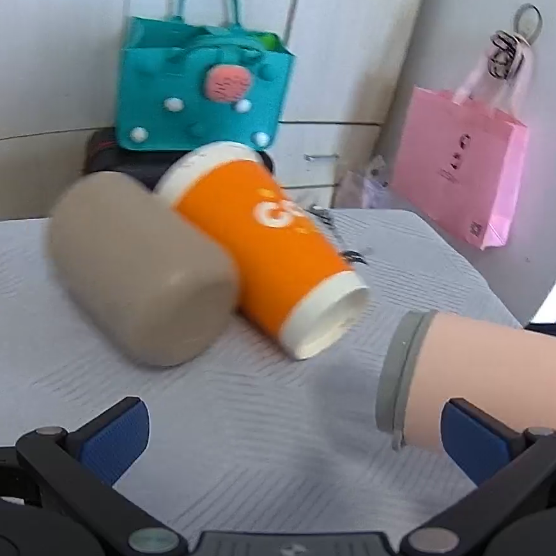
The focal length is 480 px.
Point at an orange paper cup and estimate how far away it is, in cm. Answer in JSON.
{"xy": [278, 245], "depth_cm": 26.9}
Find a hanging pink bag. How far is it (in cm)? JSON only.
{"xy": [461, 165], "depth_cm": 89.3}
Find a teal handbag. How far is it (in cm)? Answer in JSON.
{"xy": [205, 82], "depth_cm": 70.1}
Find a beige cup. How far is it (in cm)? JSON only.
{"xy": [141, 274], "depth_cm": 22.3}
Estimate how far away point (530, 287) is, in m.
0.857
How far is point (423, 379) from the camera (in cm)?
18.0
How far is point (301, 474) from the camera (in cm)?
22.9
